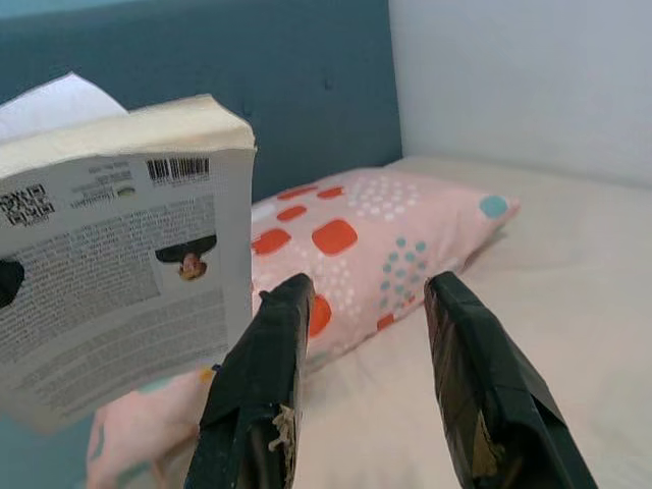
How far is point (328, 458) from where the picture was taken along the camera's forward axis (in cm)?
44.1

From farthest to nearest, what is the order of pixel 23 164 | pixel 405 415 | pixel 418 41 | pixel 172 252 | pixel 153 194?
pixel 418 41
pixel 405 415
pixel 172 252
pixel 153 194
pixel 23 164

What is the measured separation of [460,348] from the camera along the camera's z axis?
75mm

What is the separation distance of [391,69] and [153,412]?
0.863m

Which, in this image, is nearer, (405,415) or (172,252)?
(172,252)

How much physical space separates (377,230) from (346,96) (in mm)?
459

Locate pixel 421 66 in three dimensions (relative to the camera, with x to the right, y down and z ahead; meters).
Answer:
(0.216, -0.388, 0.933)

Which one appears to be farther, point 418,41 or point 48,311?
point 418,41

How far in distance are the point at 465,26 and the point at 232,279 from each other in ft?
2.673

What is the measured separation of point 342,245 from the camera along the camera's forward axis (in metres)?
0.562

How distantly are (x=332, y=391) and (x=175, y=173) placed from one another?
42.3cm

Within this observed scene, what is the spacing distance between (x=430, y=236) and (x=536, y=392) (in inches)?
21.01

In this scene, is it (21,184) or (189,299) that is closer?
(21,184)

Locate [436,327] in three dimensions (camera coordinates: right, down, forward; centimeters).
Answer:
(2.6, 2.1, 9.6)

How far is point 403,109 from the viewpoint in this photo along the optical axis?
40.16 inches

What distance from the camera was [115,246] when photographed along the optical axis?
0.602 ft

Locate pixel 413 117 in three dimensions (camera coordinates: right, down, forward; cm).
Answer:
(21.3, -29.5, 100.9)

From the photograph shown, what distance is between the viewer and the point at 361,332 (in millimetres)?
565

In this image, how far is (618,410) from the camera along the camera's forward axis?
1.360 feet

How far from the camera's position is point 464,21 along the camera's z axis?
0.824 metres

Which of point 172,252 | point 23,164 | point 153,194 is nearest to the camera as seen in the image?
point 23,164

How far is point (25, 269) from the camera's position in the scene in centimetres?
17.0

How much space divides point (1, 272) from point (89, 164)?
2.45 inches
